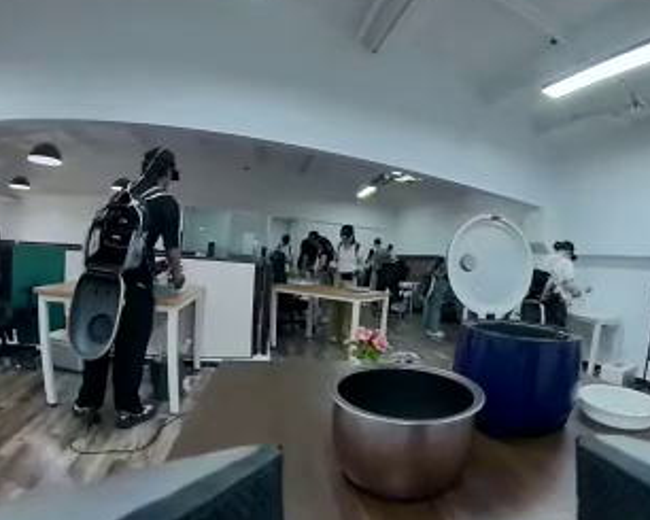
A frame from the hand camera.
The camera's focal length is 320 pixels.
**How do the dark blue rice cooker located at column 523, row 378 and the round steel inner pot located at column 406, row 429 compare, which is closer to the camera?**
round steel inner pot

**Which has the larger distance to the camera, the surface at column 417, row 499 or the surface at column 587, row 126?**
surface at column 587, row 126

**Estimate the true distance between the dark blue rice cooker located at column 523, row 378 and the round steel inner pot located at column 406, row 429. (in m) Round it. Number only.**
0.3

